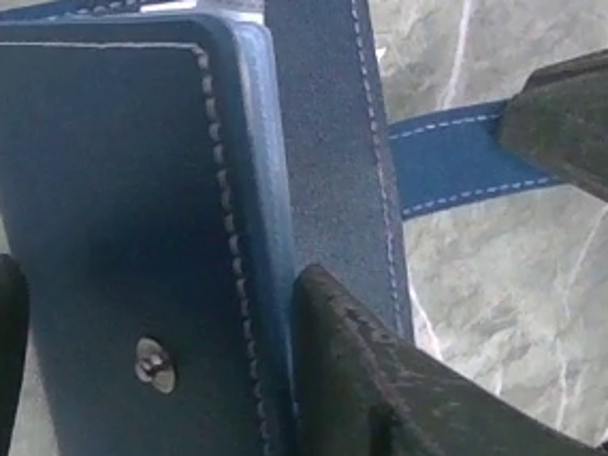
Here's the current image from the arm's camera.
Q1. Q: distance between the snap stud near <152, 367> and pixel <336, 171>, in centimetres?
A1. ~6.3 cm

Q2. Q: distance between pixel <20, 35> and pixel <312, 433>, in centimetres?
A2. ~7.4 cm

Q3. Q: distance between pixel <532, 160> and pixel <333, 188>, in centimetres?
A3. ~4.4 cm

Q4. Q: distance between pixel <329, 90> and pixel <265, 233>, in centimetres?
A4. ~7.0 cm

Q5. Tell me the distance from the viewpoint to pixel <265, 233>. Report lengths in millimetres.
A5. ~121 mm

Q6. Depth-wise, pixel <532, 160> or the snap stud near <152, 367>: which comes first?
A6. The snap stud near <152, 367>

